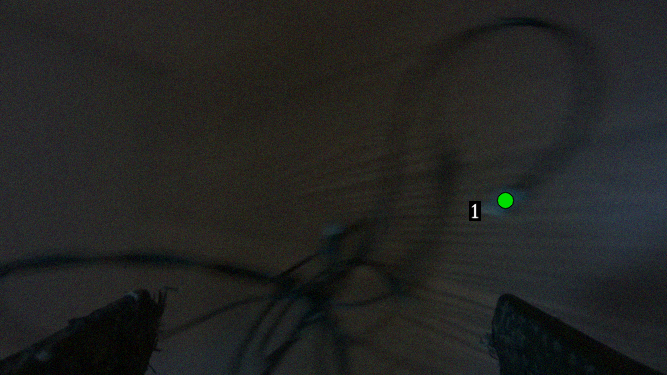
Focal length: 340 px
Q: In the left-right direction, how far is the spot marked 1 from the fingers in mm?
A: right: 128
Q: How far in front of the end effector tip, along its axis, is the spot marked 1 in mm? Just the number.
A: 151
